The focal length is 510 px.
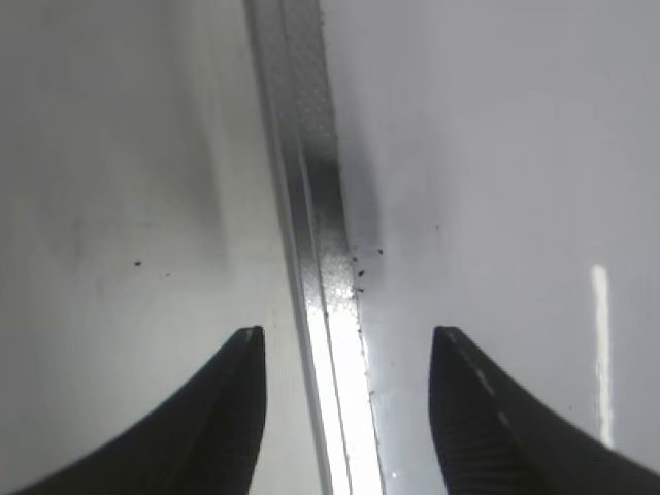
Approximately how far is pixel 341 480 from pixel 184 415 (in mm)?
115

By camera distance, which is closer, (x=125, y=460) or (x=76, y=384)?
(x=125, y=460)

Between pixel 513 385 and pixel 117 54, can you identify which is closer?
pixel 513 385

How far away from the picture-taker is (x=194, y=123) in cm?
14.7

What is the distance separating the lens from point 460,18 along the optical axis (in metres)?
0.151

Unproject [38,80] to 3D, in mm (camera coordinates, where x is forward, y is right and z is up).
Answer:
(141, -80, 41)

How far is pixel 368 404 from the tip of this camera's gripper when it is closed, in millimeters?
56

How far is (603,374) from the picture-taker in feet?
0.605

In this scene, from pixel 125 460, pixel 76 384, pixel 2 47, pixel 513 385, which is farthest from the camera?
pixel 76 384

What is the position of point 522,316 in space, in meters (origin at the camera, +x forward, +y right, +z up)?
(0.174, 0.065, -0.029)

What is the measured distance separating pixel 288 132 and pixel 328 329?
0.209 feet

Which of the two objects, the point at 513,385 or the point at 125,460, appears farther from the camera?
the point at 513,385

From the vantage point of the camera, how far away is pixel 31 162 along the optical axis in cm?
14.4

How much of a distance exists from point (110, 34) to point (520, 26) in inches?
4.67

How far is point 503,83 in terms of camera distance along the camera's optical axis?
15.7cm

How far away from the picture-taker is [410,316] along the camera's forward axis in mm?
167

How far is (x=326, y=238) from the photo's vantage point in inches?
6.19

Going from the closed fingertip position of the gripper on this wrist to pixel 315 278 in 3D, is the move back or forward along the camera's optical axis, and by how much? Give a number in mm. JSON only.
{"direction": "forward", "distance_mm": 42}

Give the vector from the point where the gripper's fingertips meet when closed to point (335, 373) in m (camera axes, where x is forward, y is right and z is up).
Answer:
(0.047, -0.001, -0.012)

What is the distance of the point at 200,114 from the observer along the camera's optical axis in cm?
14.7

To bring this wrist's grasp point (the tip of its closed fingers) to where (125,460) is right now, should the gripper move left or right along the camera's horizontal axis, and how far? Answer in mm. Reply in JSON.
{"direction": "left", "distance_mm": 30}

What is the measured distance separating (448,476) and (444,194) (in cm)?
8.4

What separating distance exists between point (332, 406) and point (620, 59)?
0.477 ft

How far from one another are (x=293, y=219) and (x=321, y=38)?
0.053 meters

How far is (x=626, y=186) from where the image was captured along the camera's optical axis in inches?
6.73

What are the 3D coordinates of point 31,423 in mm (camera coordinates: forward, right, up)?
(159, -93, -60)

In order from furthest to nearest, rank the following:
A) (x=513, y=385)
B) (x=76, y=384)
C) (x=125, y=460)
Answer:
(x=76, y=384), (x=513, y=385), (x=125, y=460)
